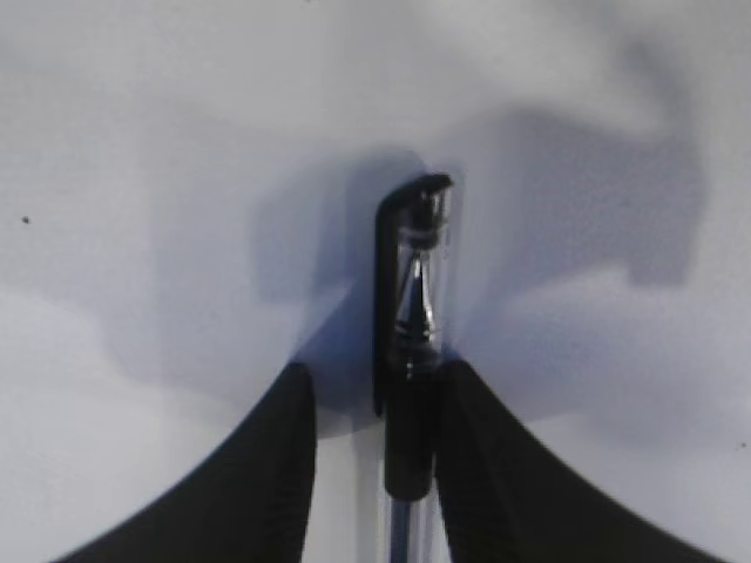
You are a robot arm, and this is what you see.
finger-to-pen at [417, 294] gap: 3 centimeters.
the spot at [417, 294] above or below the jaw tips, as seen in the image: Above.
